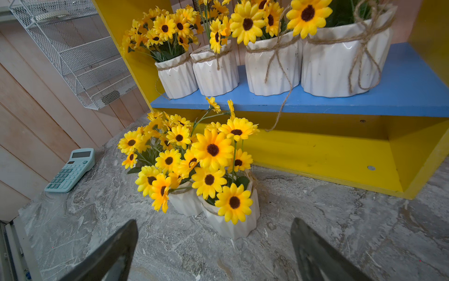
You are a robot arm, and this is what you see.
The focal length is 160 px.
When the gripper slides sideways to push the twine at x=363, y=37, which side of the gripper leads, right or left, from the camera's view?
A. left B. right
B

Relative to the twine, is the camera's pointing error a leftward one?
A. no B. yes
B

